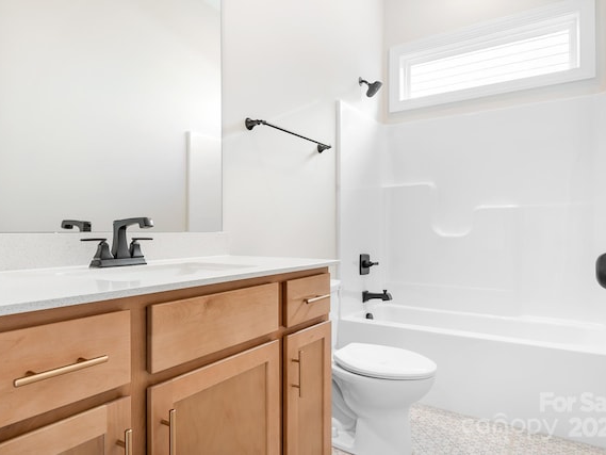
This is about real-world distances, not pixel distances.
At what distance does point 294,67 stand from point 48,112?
53.5 inches

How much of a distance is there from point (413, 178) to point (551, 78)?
1.15m

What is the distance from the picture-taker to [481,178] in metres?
2.88

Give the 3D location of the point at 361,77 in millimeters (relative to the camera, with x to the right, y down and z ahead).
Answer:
(447, -1144, 2929)

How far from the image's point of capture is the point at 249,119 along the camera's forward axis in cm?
182

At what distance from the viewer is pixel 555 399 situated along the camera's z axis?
1.94 metres

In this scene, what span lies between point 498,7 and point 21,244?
3.35 meters

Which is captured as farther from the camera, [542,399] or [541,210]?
[541,210]

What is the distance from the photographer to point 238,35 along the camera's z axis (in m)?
1.78

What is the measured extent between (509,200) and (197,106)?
89.8 inches

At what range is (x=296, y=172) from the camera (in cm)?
217

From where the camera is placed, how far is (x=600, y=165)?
8.15 feet

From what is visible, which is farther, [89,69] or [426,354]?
[426,354]

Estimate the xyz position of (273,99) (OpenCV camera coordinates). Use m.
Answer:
(-0.15, -0.66, 2.00)

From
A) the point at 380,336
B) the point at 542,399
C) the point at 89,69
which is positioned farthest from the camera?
the point at 380,336

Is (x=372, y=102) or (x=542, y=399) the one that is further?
(x=372, y=102)

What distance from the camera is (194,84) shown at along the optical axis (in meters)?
1.59

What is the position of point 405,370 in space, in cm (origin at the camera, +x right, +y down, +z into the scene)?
(43, 60, 160)

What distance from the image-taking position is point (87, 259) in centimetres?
123

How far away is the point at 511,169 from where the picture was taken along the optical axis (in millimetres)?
2772

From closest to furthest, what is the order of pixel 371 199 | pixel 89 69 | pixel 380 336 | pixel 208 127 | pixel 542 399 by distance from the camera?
pixel 89 69
pixel 208 127
pixel 542 399
pixel 380 336
pixel 371 199

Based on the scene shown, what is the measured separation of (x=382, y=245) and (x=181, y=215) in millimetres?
2023

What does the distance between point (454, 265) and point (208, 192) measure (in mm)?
2093
